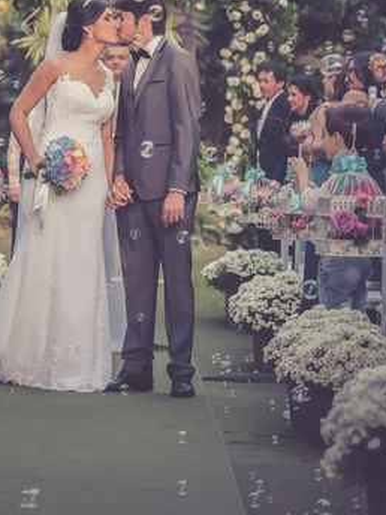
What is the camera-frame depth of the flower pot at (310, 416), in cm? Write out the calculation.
Edge pixels: (314, 384), (314, 446)
Real size across the line of sight ≈ 28.4 cm
Size in the image = 446 − 384 = 62 px
Focal length ≈ 1830 px
Depth = focal length × real size / size in the image = 1830 × 28.4 / 62 = 838.3 cm
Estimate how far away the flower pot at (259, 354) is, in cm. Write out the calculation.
Edge pixels: (263, 331), (258, 372)
Real size across the line of sight ≈ 26.1 cm
Size in the image = √((263 − 258)² + (372 − 331)²) = 41 px
Depth = focal length × real size / size in the image = 1830 × 26.1 / 41 = 1165.0 cm
